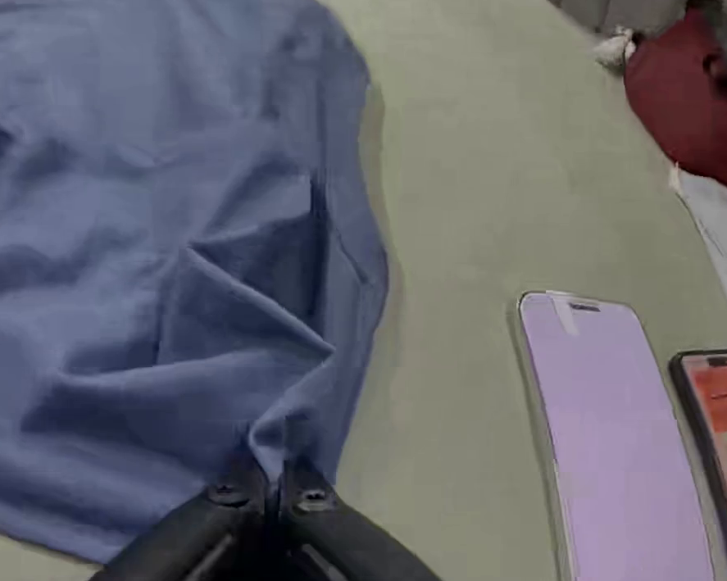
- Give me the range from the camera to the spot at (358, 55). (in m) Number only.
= 0.324
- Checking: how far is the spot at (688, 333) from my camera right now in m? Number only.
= 0.219
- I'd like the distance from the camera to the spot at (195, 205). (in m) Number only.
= 0.161
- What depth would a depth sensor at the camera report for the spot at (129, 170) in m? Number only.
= 0.172
